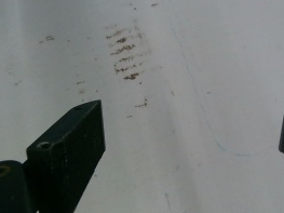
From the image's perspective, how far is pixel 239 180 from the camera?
224 millimetres

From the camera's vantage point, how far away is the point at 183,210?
0.727ft

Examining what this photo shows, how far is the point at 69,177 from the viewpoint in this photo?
0.076 m

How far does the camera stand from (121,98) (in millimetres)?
252

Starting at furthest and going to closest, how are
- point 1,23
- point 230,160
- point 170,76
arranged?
point 1,23
point 170,76
point 230,160

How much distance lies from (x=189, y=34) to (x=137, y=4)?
0.072m

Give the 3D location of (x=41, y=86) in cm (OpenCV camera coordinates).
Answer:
(-10.4, -2.1, 26.0)

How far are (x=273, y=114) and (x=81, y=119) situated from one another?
22.4 centimetres

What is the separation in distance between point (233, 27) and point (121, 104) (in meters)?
0.160

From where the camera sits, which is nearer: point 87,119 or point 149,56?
point 87,119

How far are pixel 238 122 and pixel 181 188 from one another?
3.53 inches

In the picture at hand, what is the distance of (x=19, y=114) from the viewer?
25.4 cm

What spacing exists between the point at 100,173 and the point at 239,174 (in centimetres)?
13.7

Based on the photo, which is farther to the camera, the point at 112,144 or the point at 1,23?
the point at 1,23

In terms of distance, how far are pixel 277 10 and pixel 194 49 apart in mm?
120

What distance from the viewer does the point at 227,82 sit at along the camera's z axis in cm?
25.0

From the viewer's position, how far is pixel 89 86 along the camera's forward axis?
0.844 feet

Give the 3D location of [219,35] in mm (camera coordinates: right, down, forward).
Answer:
(91, -84, 264)

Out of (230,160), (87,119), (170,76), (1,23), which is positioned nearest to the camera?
(87,119)

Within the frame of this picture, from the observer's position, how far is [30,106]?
0.838ft

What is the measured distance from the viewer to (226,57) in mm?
257

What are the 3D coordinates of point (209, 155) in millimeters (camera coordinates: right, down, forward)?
(69, 49, 232)

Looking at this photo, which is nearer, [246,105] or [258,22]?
[246,105]
